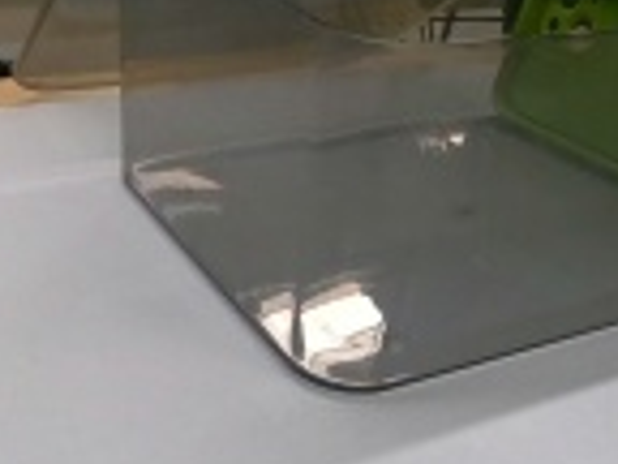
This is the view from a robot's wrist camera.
What distance separates pixel [126, 19] from the camera? Answer in centimetres. Roughly is fine. Reply in plain English.
=> Pixel [126, 19] has a depth from the camera of 32 centimeters.
what depth is pixel [143, 6] at
Answer in centimetres. Roughly is fine. Reply in plain English.
=> The estimated depth of pixel [143, 6] from the camera is 31 centimeters.
Pixel [508, 298] is how far from pixel [276, 92]? Answer in centimetres. Roughly is fine. Reply in plain English.
=> In the real scene, pixel [276, 92] and pixel [508, 298] are separated by 9 centimeters, point to point.
the depth at pixel [508, 298]? Answer in centimetres. Roughly is fine. Reply in plain English.
=> The distance between the camera and pixel [508, 298] comes out to 27 centimeters.
By what amount is pixel [542, 358] deeper than pixel [276, 92]? Answer in centimetres. Roughly is fine. Reply in plain English.
=> Pixel [542, 358] sits deeper in the scene than pixel [276, 92], by 4 centimeters.
